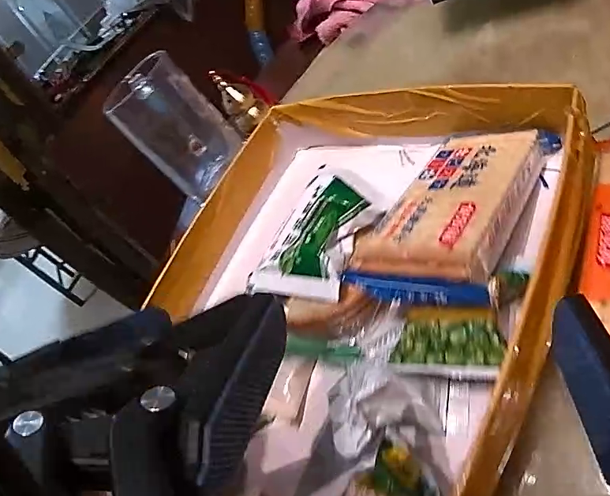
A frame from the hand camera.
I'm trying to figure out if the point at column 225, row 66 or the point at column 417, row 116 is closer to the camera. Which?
the point at column 417, row 116
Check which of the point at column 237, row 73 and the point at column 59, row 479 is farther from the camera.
the point at column 237, row 73
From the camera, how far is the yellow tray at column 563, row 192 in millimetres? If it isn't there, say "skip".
around 167 millimetres
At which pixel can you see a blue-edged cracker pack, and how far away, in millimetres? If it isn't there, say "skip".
column 465, row 208, 189 millimetres
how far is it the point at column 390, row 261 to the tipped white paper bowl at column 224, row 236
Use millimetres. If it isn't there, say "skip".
skip
